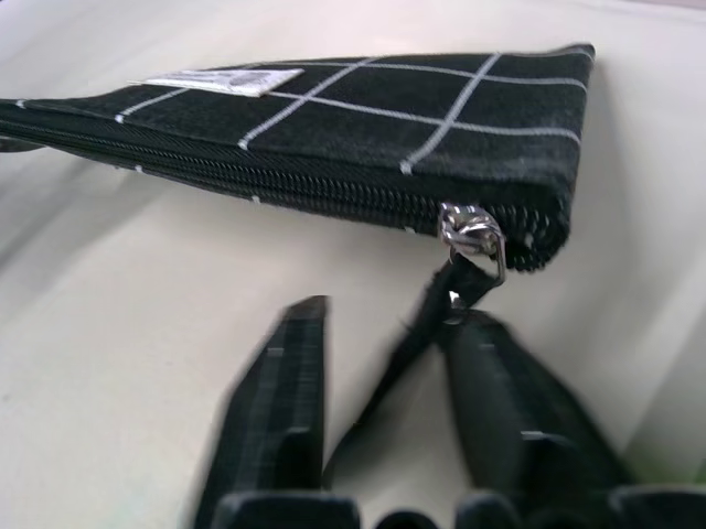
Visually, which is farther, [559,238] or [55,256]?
[55,256]

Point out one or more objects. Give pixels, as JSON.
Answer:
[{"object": "zipper pull cord", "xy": [425, 320]}]

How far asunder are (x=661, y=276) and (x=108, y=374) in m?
0.19

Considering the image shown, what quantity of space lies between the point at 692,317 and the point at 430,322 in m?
0.08

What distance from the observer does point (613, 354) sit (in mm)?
117

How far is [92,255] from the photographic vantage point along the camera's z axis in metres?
0.20

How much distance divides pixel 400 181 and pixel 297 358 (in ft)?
0.15

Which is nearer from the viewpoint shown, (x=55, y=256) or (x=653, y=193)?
(x=653, y=193)

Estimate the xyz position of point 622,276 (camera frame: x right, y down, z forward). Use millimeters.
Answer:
(81, 4, 127)

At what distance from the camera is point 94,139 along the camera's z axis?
0.461 ft

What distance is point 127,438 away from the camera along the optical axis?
0.471 ft

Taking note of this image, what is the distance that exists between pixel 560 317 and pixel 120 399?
149mm

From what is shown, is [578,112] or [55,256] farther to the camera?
[55,256]

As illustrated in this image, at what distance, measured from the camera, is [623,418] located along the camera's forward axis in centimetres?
10.9

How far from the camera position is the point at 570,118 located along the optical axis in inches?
4.67

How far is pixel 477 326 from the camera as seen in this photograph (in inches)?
3.40

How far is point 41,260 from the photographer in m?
0.21

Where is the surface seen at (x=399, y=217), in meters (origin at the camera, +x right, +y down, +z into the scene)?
(0.012, -0.010, 0.097)
